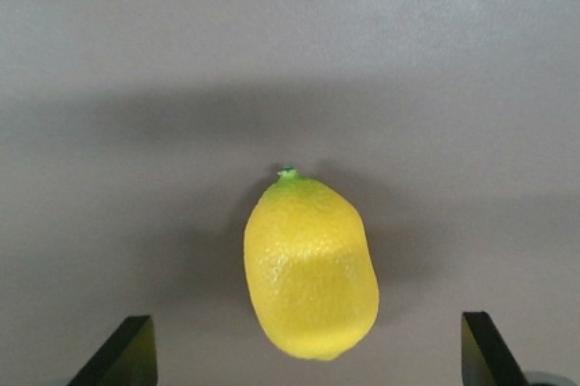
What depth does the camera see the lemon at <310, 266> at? 8.7 in
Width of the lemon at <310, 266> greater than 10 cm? no
